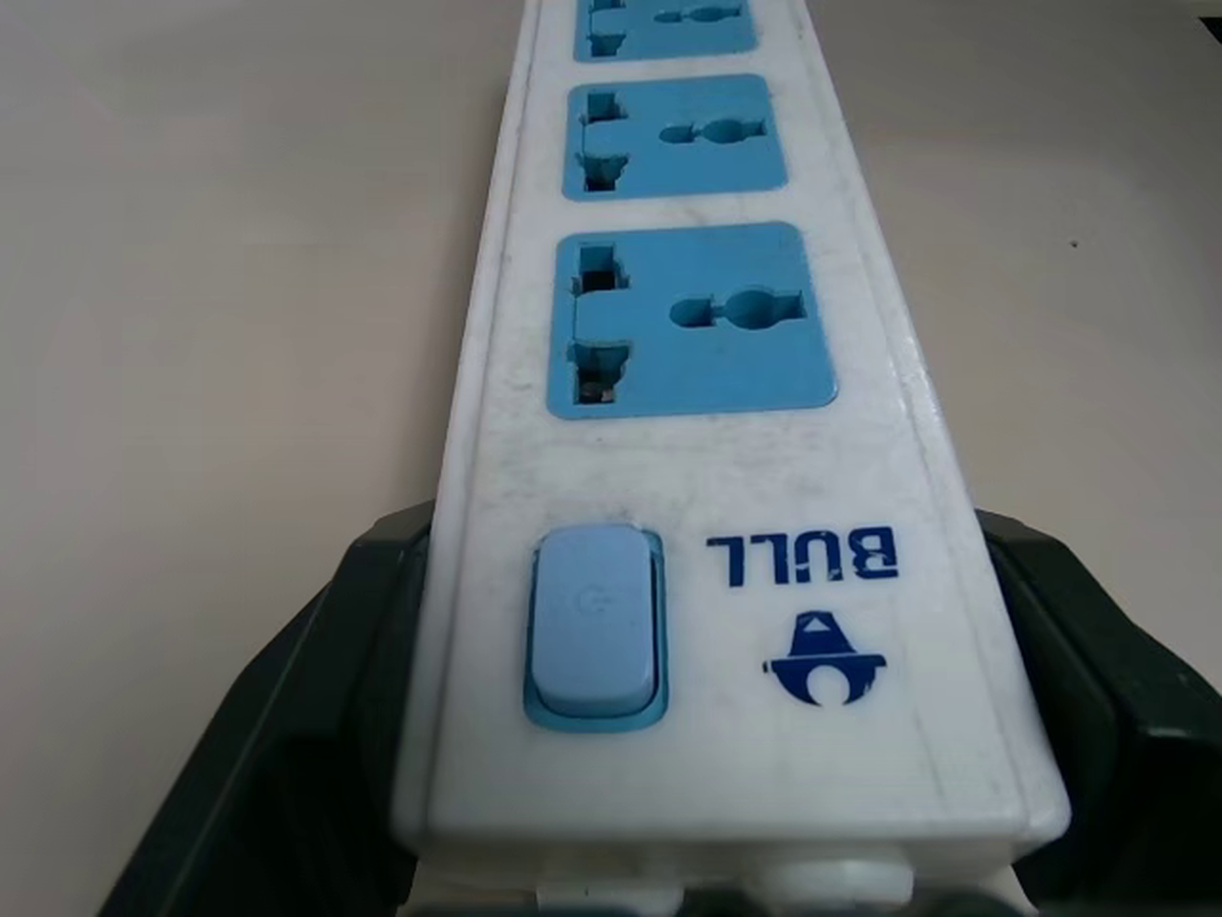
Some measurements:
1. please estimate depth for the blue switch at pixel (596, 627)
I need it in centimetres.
about 6.6 cm
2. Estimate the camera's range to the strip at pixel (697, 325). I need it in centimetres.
about 9.5 cm
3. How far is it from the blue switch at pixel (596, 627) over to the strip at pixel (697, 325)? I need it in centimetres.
about 4.5 cm
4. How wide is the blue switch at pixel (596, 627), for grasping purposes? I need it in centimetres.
about 1.2 cm
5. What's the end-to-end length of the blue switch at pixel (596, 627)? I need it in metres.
about 0.019 m
